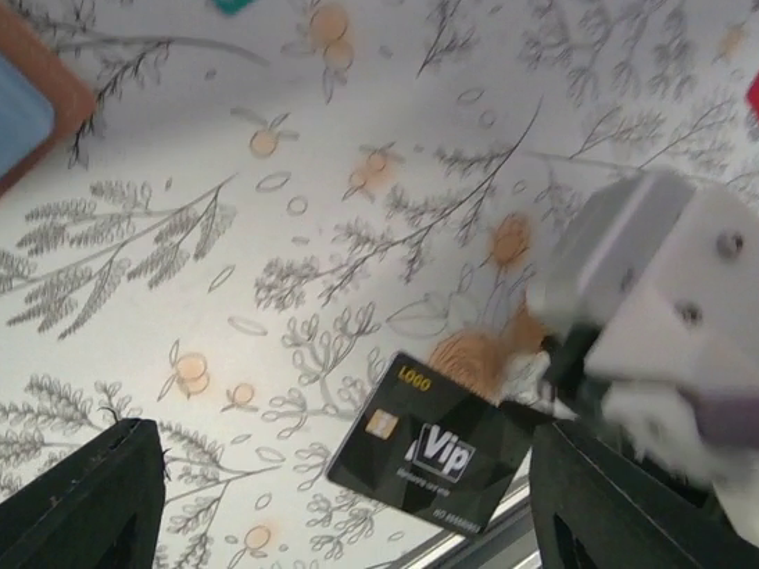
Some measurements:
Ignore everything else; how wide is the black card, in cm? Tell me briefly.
About 5.2 cm.
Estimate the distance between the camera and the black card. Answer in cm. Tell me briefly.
Depth: 23.5 cm.
